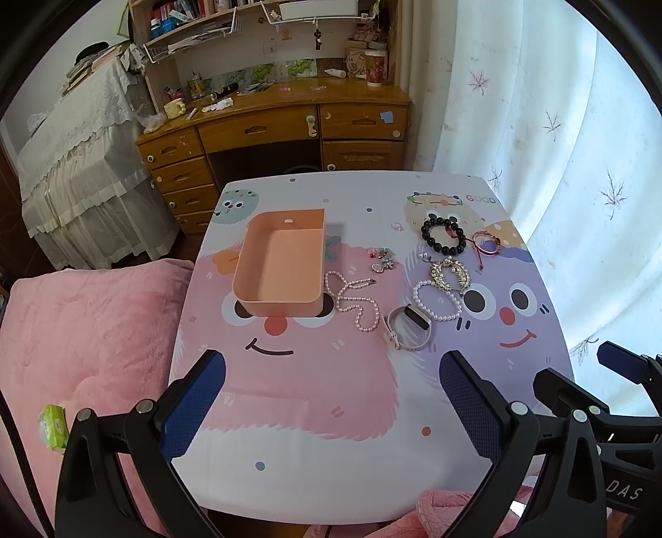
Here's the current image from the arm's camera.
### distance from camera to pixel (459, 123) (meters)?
0.492m

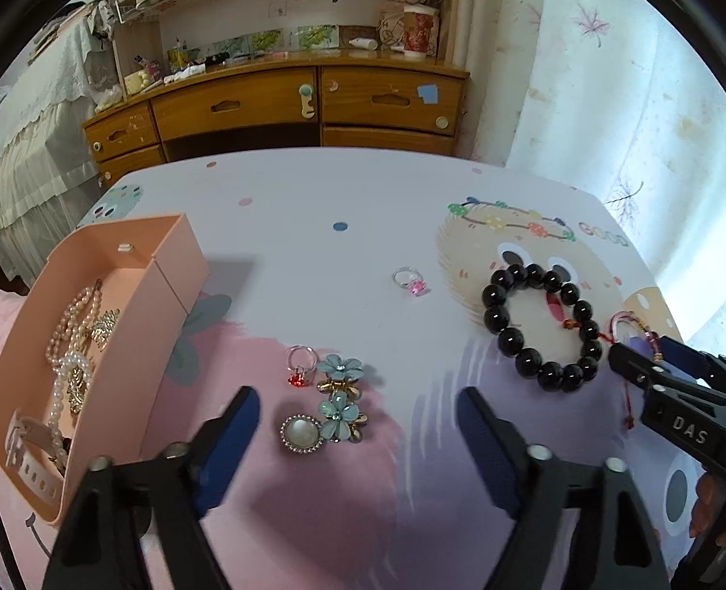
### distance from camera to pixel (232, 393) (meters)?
0.128m

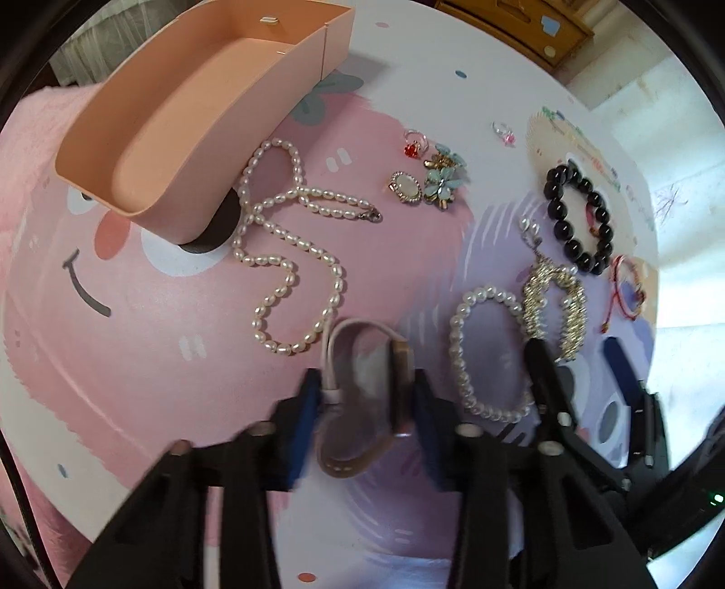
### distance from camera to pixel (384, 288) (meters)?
0.135m

